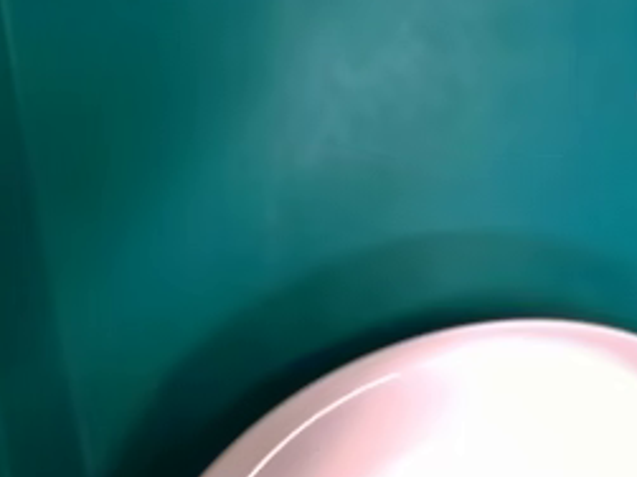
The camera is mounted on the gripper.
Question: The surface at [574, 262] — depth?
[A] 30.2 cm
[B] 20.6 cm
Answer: B

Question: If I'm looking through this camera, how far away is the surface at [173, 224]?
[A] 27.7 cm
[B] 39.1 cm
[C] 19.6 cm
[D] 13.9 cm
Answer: C

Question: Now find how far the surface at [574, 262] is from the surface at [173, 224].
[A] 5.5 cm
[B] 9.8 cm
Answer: B

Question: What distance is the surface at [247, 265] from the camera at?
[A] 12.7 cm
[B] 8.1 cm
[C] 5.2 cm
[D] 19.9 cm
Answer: D

